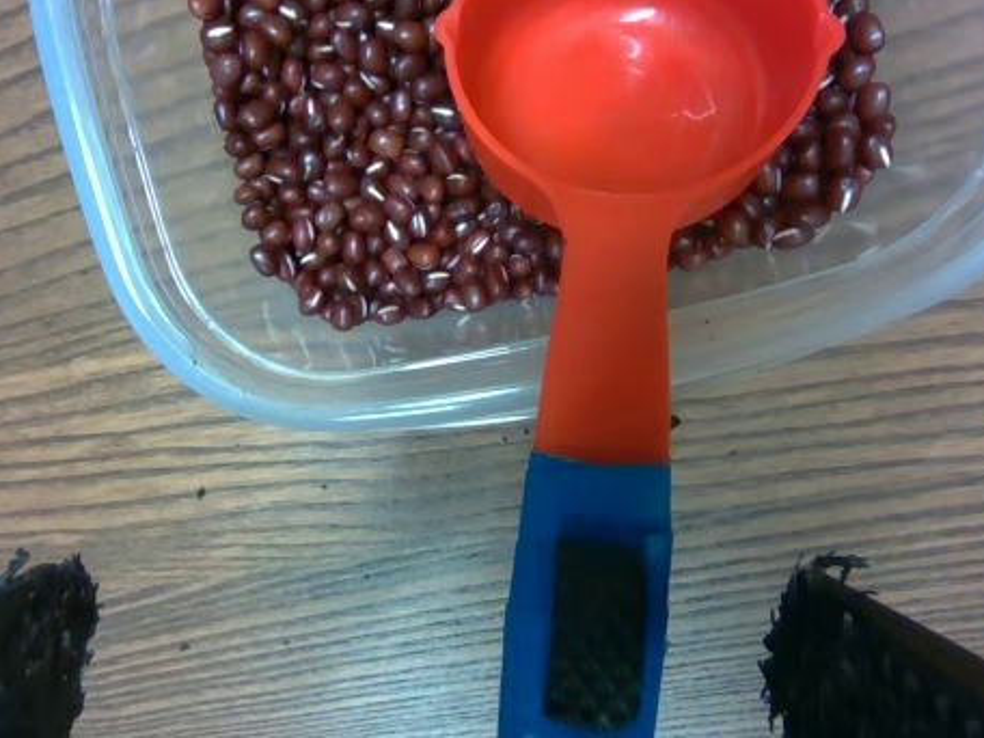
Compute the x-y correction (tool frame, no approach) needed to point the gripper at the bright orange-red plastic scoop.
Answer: The planar move that aligns the end effector with the bright orange-red plastic scoop is 38 millimeters right and 64 millimeters up.
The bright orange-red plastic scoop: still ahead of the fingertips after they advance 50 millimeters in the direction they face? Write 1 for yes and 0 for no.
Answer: 1
